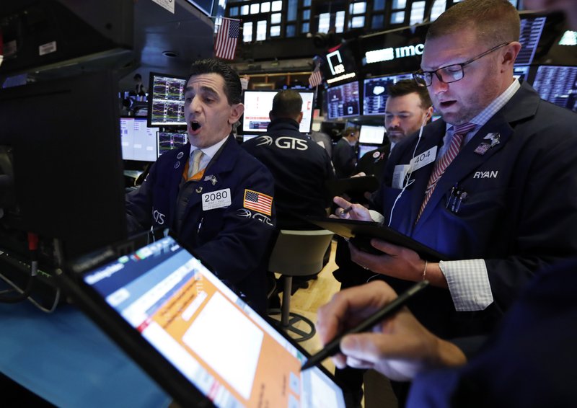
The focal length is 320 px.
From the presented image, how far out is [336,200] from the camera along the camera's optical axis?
1262 millimetres

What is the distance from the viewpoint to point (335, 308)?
47 cm

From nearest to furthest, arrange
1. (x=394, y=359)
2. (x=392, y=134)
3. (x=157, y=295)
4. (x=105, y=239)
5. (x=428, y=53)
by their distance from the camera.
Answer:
(x=394, y=359) < (x=157, y=295) < (x=105, y=239) < (x=428, y=53) < (x=392, y=134)

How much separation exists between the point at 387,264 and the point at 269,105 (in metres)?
2.59

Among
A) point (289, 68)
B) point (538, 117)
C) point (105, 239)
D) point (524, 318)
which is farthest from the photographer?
point (289, 68)

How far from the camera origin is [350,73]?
5.08 meters

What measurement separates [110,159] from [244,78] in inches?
133

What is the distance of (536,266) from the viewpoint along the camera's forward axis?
796 millimetres

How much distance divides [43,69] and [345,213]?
1.08 metres

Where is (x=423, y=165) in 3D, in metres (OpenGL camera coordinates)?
(0.52, 0.15, -1.22)

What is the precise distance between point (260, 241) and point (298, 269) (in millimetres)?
913

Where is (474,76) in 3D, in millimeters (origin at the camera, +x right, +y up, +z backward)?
(593, 409, -1006)

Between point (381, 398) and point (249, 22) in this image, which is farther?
point (249, 22)

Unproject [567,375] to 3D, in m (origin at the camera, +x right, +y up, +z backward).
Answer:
(0.20, -0.12, -0.23)

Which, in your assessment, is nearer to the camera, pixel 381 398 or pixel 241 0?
pixel 381 398

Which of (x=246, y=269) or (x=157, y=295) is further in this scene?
(x=246, y=269)

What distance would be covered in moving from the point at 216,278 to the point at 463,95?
97 cm

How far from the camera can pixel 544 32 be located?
325 centimetres

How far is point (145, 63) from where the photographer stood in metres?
3.77

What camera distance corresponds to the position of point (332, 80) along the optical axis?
5.45 meters

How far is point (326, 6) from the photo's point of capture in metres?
10.4

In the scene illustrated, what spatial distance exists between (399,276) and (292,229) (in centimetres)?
130

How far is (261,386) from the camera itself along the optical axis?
0.43 m
